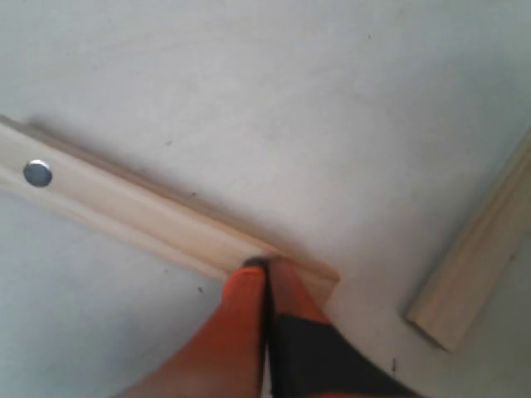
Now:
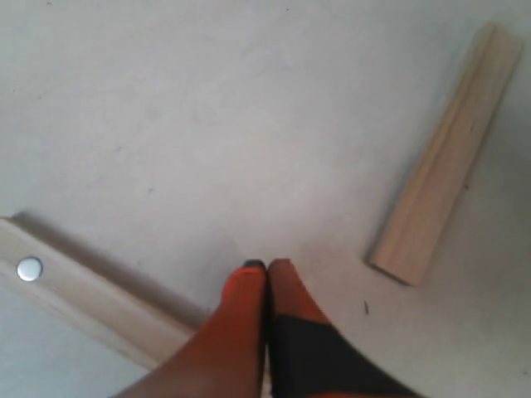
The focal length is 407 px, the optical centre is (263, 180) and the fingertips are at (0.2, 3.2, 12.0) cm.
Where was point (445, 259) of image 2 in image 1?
[481, 329]
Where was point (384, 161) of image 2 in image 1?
[437, 210]
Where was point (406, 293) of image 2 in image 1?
[437, 357]
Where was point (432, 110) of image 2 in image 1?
[493, 171]
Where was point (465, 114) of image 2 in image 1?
[525, 184]
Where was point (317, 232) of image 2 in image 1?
[356, 273]
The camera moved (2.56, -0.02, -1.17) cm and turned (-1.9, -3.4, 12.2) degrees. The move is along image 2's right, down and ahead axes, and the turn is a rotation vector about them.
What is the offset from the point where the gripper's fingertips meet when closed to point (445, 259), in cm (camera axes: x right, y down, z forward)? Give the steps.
Same point in image 1: (481, 329)
Lens distortion: small
Corrected for the turn = (481, 329) rotated by (1.9, 3.4, -12.2) degrees = (537, 266)
Disparity in x = 537 - 445 = 92 px
Pixels from centre = 537 - 263 = 274 px
Depth = (focal length × move right - pixels from centre × move ahead) / disparity = (407 × 2.56 - 274 × (-1.17)) / 92 = (1041.92 - (-320.58)) / 92 = 1362.5 / 92 = 14.8 cm
Right of the camera = (x - centre x) × depth / focal length = (445 - 263) × 14.8 / 407 = 6.6 cm
Down from the camera = (y - centre y) × depth / focal length = (259 - 180) × 14.8 / 407 = 2.9 cm
Offset = (right, down, depth) - fingertips = (6.6, 2.9, 14.8) - (0.2, 3.2, 12.0) = (6.4, -0.3, 2.8) cm
Between the fingers? no
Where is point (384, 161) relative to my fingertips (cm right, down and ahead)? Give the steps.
Same point in image 1: (437, 210)
Lens distortion: small
Corrected for the turn = (437, 210) rotated by (1.9, 3.4, -12.2) degrees = (467, 156)
Disparity in x = 467 - 384 = 83 px
Pixels from centre = 467 - 263 = 204 px
Depth = (focal length × move right - pixels from centre × move ahead) / disparity = (407 × 2.56 - 204 × (-1.17)) / 83 = (1041.92 - (-238.68)) / 83 = 1280.6 / 83 = 15.4 cm
Right of the camera = (x - centre x) × depth / focal length = (384 - 263) × 15.4 / 407 = 4.6 cm
Down from the camera = (y - centre y) × depth / focal length = (161 - 180) × 15.4 / 407 = -0.7 cm
Offset = (right, down, depth) - fingertips = (4.6, -0.7, 15.4) - (0.2, 3.2, 12.0) = (4.4, -3.9, 3.4) cm
Between the fingers? no
